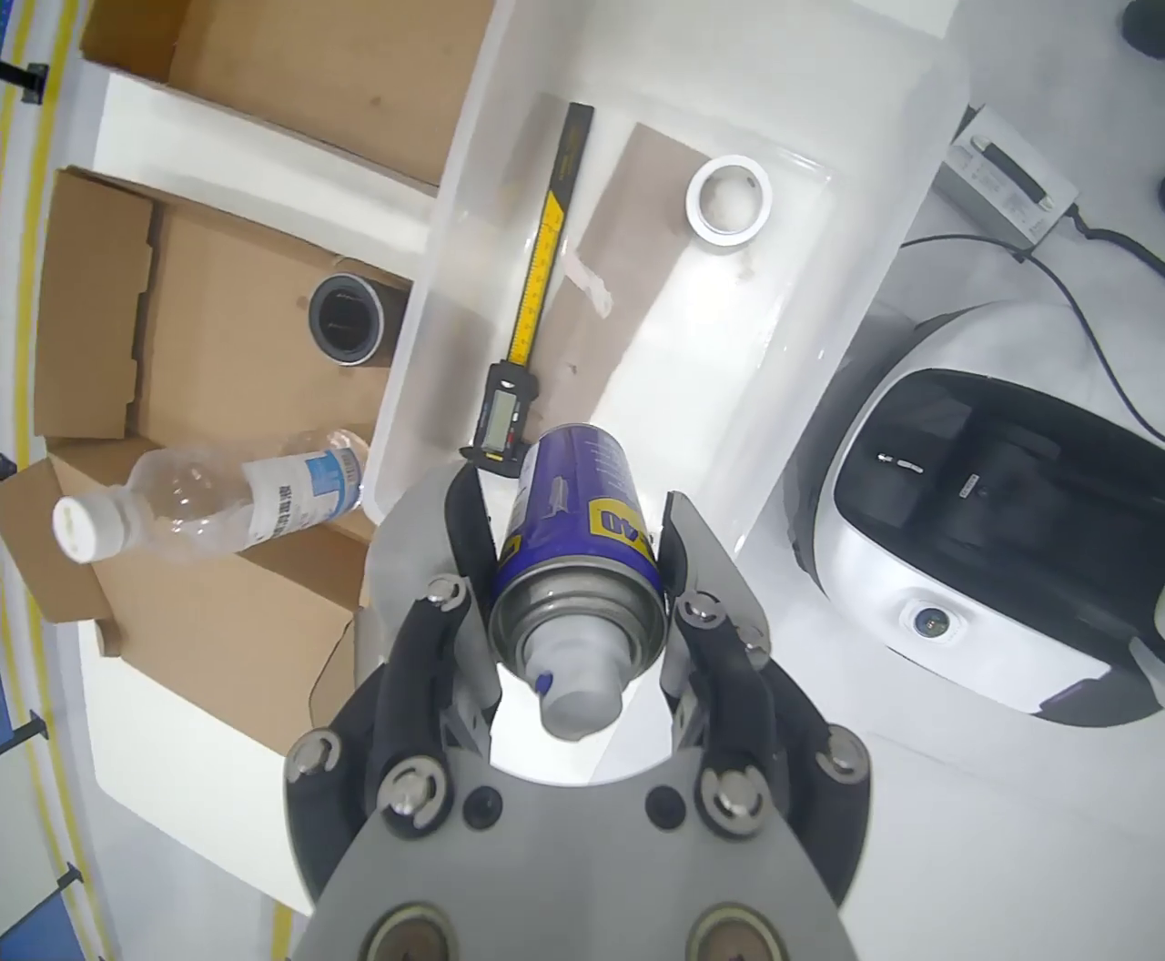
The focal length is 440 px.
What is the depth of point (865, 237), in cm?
24.9
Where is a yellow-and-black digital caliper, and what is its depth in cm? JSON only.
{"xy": [511, 389], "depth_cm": 29.2}
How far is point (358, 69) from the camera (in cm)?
27.2
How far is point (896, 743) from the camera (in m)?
1.03
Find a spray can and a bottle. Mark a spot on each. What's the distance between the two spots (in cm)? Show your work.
Spray can: at (576, 622), depth ≈ 10.0 cm
Bottle: at (200, 501), depth ≈ 21.0 cm
Offset in the image plane ≈ 19.0 cm
Depth offset = 21.0 − 10.0 = 11.0 cm
Straight-line distance = √(offset in the image plane² + depth offset²) = √(19.0² + 11.0²) = 22.0 cm
